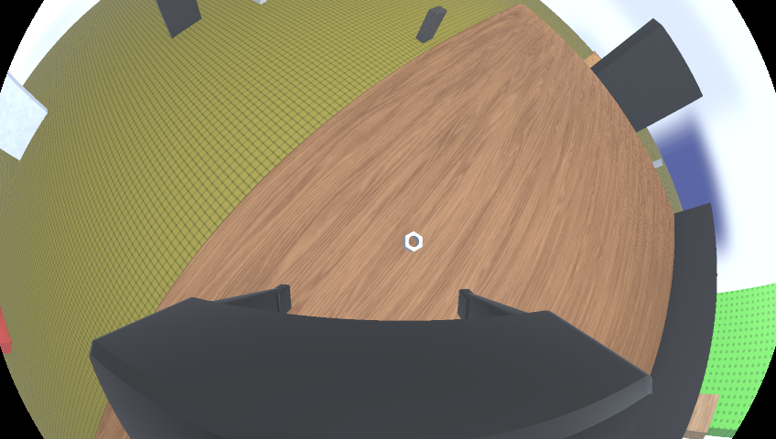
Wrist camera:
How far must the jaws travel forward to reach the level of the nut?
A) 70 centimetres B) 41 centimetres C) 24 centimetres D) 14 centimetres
D
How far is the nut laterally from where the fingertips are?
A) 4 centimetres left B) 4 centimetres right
B
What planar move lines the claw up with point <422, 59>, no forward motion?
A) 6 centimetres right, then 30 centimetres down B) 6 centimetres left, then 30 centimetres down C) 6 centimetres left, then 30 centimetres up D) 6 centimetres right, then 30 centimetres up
D
